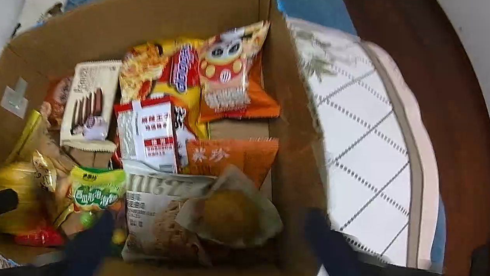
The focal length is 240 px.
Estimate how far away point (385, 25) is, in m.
0.964
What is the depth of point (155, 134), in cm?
21.1
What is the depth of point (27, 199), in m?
0.199
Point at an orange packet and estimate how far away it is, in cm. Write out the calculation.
Pixel: (253, 156)
Endpoints: (189, 164), (272, 163)
Apparent span = √((272 - 189)² + (164 - 163)²) = 83 px
Real span ≈ 7.4 cm
Depth = focal length × real span / apparent span = 240 × 7.4 / 83 = 21.4 cm
